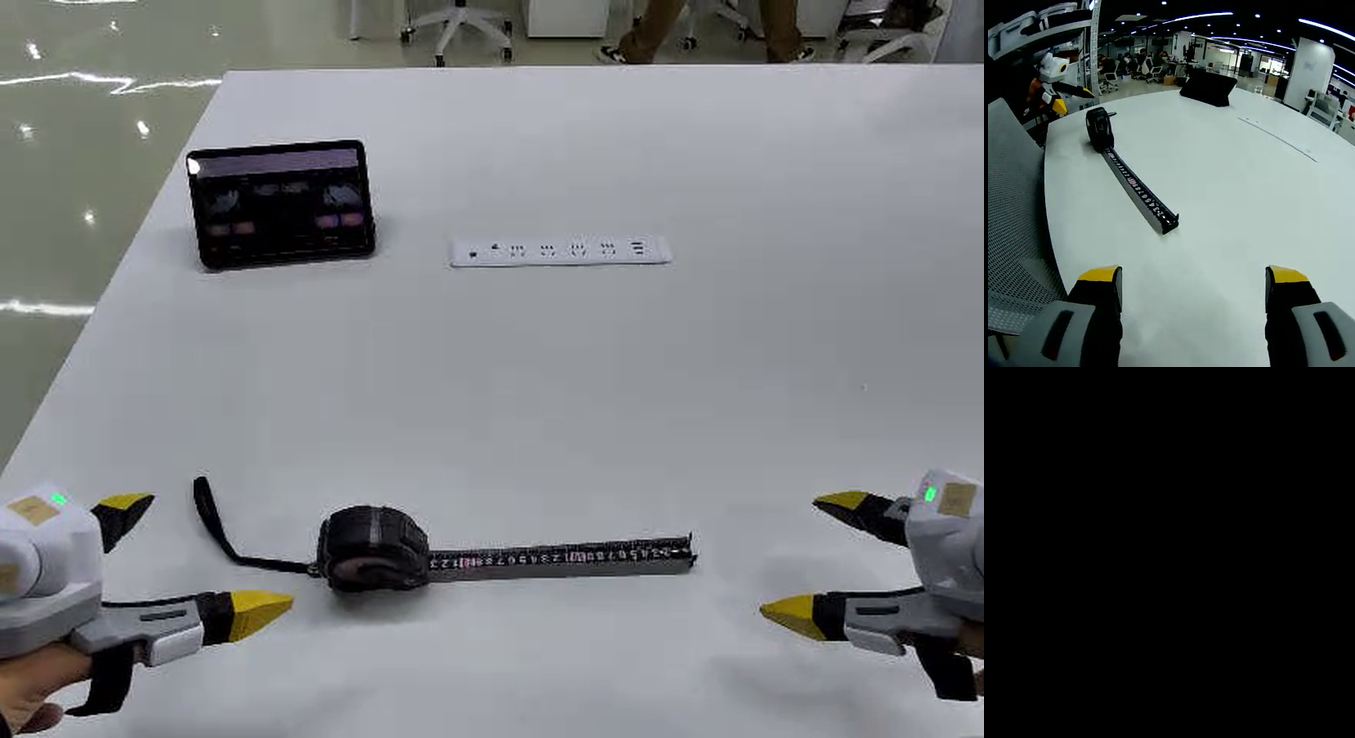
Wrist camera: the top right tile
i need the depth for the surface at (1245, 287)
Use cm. About 15.6 centimeters
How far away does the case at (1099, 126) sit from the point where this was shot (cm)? About 32.4 centimeters
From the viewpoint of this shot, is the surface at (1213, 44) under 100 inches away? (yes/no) No
